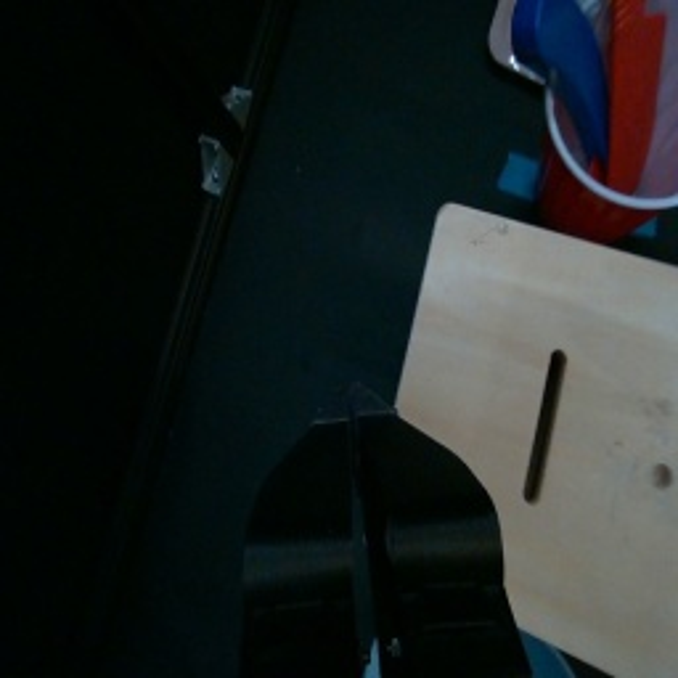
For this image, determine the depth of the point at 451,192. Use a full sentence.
Seen from the camera, the point at 451,192 lies at a depth of 41.3 cm.
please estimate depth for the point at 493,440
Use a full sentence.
The point at 493,440 sits 23.0 cm from the camera.
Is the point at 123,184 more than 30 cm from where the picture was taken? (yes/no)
Yes.
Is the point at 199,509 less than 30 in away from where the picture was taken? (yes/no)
Yes.
